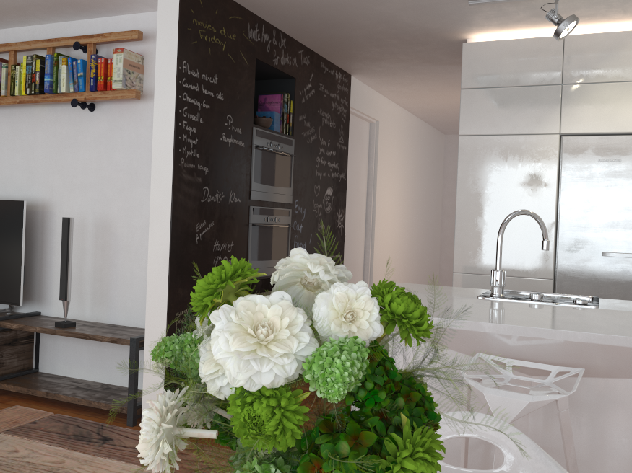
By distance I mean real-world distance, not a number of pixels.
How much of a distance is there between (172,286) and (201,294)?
2805mm

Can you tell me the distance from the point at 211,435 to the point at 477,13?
145 inches

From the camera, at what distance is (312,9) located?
12.8 ft

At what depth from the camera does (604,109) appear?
12.7ft

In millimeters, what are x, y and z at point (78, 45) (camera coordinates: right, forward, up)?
(-1525, 4113, 1227)

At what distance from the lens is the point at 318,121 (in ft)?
16.4

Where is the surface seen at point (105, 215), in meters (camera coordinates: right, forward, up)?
(-1.38, 4.23, 0.14)

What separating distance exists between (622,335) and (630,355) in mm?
73

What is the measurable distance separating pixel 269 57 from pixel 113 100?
1.03 m

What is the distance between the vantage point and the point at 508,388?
7.75ft

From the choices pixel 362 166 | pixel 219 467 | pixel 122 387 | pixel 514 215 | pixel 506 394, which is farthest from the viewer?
pixel 362 166

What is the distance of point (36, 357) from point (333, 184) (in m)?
2.58

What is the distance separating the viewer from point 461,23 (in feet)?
13.2

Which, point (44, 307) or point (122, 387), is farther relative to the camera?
point (44, 307)

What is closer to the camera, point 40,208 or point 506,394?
point 506,394

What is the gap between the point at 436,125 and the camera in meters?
8.16

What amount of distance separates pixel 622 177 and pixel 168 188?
2676 mm

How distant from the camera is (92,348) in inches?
168

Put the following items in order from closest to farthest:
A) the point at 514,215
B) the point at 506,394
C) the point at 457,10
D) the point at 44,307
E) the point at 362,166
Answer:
the point at 506,394 < the point at 514,215 < the point at 457,10 < the point at 44,307 < the point at 362,166

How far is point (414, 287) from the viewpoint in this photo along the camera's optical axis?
319 centimetres

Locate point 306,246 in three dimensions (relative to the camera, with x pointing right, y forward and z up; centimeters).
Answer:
(-7, 489, -8)

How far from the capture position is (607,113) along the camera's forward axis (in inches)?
152

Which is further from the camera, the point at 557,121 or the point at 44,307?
the point at 44,307
